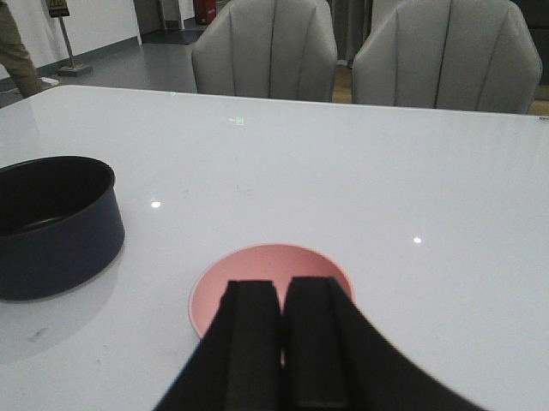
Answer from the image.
Who's closer to the camera, point [193, 346] or point [247, 28]? Tell me briefly.
Looks like point [193, 346].
Please report the distance between the lens and point [20, 247]. (Unit: inches) Tell me briefly.
15.4in or so.
How much distance lies between point [174, 247] and point [20, 247], point to point, in inches? Tell me briefly.
Close to 6.3in.
Is the separation between point [229, 221] and the camera under 30in?
Yes.
Find the distance between point [488, 261] and the camera. (Unit: inches) Answer in a sentence.
The camera is 18.0in from point [488, 261].
